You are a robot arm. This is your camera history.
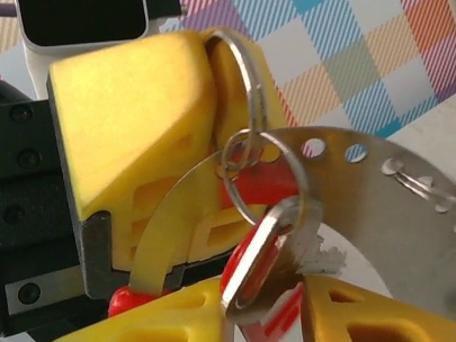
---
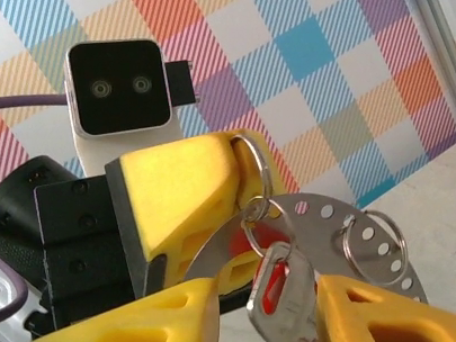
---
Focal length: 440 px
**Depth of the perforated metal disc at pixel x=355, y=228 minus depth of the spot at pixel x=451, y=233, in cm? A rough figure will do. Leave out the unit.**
-49

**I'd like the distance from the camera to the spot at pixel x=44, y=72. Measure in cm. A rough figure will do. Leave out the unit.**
68

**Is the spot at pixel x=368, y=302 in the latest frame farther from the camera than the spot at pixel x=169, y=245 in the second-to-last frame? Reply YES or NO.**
NO

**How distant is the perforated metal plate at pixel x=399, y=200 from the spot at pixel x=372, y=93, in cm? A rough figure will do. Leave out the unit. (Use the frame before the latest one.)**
75

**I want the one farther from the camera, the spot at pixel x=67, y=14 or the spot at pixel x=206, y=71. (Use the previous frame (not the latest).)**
spot at pixel x=67, y=14

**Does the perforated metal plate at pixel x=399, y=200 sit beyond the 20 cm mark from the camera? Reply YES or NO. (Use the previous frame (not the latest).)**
NO

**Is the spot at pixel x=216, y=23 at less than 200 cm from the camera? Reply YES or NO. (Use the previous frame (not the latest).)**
YES

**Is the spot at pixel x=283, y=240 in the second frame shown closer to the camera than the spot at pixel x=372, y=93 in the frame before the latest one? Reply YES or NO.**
YES

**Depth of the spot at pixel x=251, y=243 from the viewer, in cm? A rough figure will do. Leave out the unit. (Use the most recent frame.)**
13

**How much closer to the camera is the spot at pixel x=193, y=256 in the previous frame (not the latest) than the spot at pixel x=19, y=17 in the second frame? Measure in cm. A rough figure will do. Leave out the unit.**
55

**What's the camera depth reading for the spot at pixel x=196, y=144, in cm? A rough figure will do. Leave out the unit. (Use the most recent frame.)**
12

